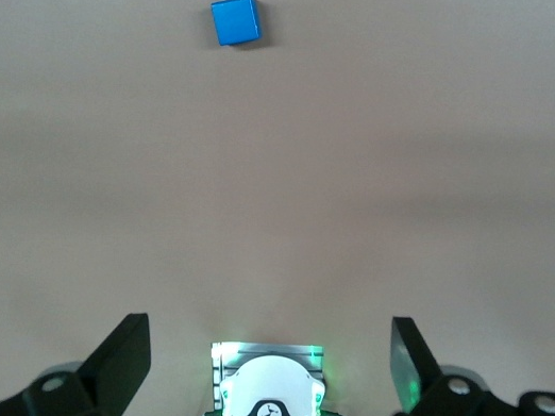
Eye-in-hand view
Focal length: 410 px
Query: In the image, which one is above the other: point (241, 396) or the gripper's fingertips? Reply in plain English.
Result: In the image, the gripper's fingertips are above point (241, 396).
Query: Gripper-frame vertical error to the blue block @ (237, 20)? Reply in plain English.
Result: It's 0.207 m up in the gripper's frame.
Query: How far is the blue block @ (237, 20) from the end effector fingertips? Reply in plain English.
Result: It's 0.417 m.
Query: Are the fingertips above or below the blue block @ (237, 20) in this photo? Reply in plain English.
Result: The fingertips appear below the blue block @ (237, 20) in the photo.
